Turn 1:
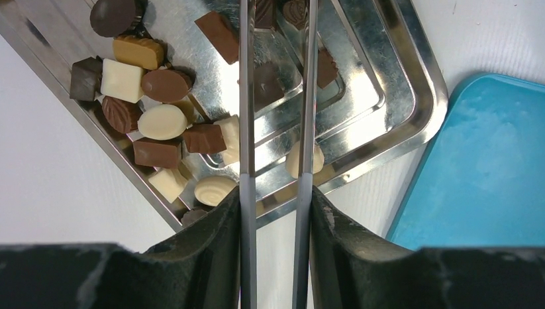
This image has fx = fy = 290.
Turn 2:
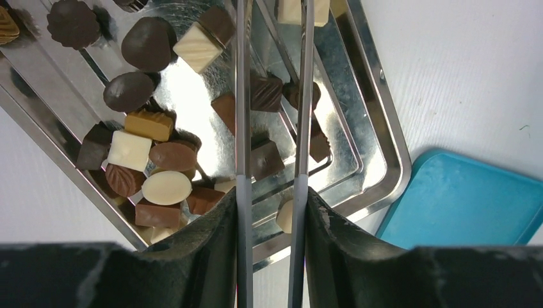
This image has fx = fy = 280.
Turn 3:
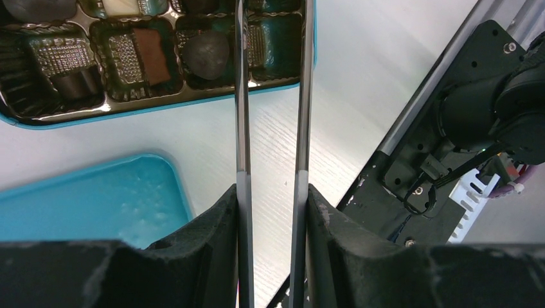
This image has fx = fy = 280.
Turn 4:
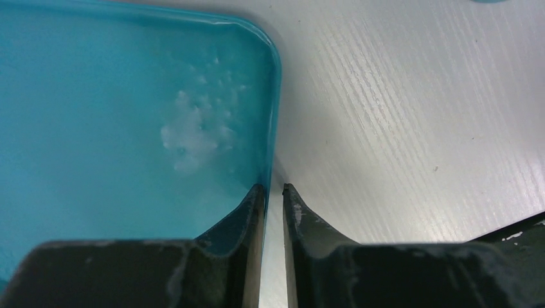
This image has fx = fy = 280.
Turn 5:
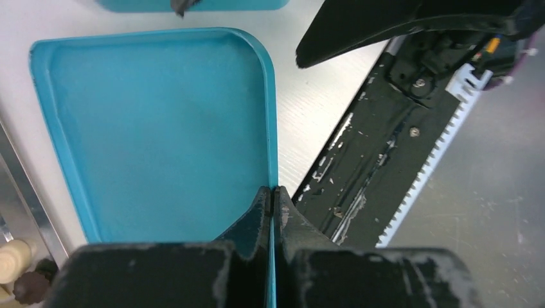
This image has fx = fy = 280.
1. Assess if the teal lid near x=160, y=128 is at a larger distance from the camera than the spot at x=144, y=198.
No.
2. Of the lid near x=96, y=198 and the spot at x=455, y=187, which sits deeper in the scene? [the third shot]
spot at x=455, y=187
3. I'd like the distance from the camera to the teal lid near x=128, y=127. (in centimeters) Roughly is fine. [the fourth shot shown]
14
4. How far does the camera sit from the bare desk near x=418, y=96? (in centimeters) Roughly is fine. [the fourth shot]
13
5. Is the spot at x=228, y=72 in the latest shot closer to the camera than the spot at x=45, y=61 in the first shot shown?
Yes.
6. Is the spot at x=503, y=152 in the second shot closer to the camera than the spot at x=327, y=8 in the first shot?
No.
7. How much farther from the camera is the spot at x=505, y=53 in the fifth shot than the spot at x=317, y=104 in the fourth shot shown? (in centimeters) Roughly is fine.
19
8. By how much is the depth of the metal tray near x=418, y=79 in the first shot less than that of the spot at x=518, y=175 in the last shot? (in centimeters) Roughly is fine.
14
